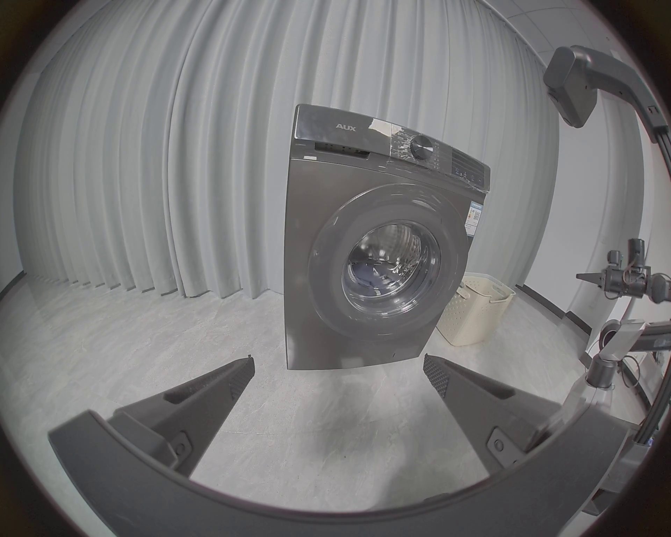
**Give me the range from the camera to the surface at (401, 136). Tell me briefly.**
Maybe 347 mm.

**Quick one: depth of the surface at (263, 137)? Tell me briefly.**
The depth is 719 mm.

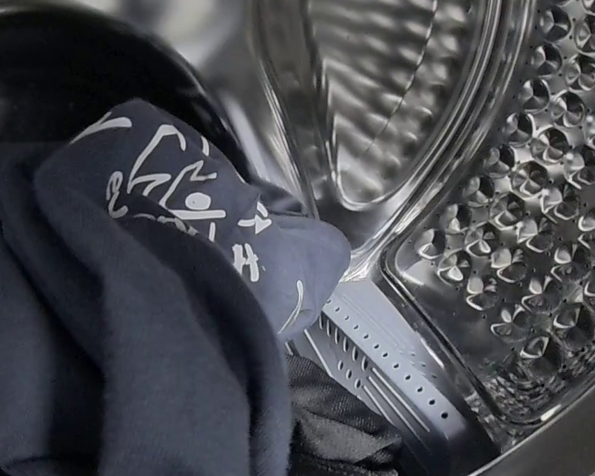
**Give me the range from the camera to the surface at (418, 469). Tell me briefly.**
Maybe 182 mm.

**Quick one: depth of the surface at (389, 215)? Tell me briefly.**
The depth is 310 mm.

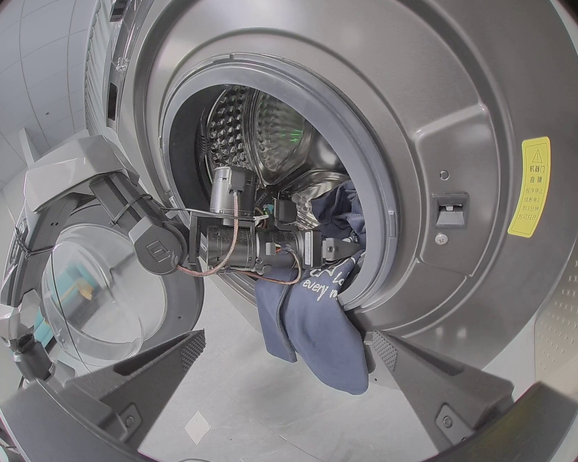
**Give me the range from the camera to the surface at (380, 280). Tell me briefly.**
Maybe 146 mm.

**Quick one: depth of the surface at (324, 348)? Tell me briefly.**
The depth is 228 mm.

